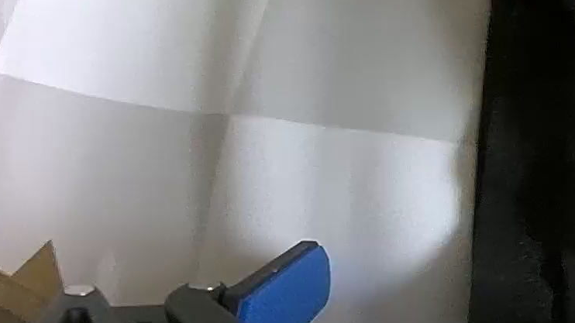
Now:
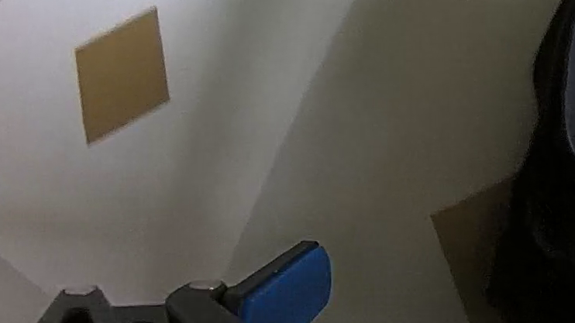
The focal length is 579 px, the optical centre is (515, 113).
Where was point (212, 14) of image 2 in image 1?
out of view
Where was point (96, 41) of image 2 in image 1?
out of view
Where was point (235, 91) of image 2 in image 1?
out of view
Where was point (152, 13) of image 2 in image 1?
out of view
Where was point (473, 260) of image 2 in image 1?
out of view
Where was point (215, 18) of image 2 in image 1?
out of view
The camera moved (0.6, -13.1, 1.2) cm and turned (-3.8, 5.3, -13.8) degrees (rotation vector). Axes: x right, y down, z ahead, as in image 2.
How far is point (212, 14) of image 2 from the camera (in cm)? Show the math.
Match in image 1: out of view, so can't triangulate
Depth by eye: about 19.9 cm
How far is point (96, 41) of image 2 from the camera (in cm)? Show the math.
Match in image 1: out of view, so can't triangulate
Depth by eye: about 18.9 cm
